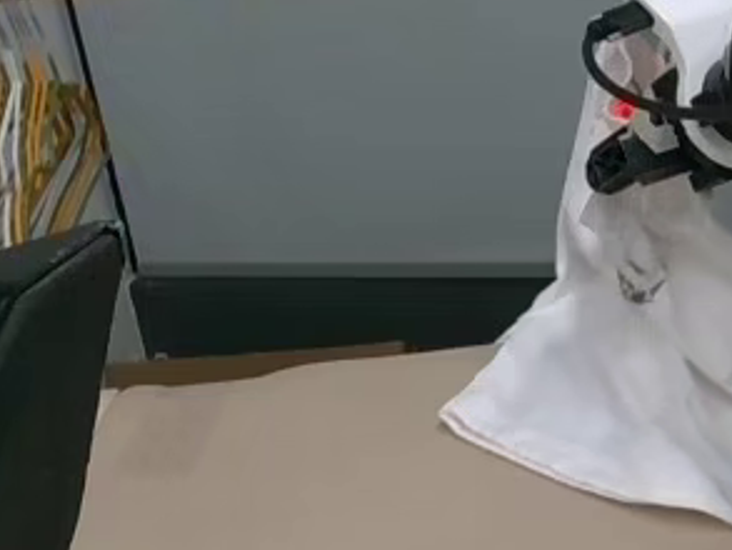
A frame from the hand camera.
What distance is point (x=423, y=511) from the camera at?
I'd say 0.556 meters.
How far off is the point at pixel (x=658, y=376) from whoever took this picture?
About 0.597 meters from the camera.
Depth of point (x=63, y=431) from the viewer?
Looks like 0.084 meters.
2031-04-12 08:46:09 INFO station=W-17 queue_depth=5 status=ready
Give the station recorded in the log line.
W-17
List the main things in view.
White fabric, black and white robotic hardware, beige surface, grey panel, dark angular object, hanger-like items
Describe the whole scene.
A piece of white fabric hangs at the right, next to black and white robotic hardware with a small red light, and its lower edge spreads over a beige surface. A grey panel stands behind it. On the left are a dark angular object and a cluster of thin yellow, white and grey things that look like hangers.
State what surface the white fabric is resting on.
The fabric's lower part rests on a flat beige surface.
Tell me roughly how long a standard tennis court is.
A standard tennis court is about 23.8 metres (78 feet) long.
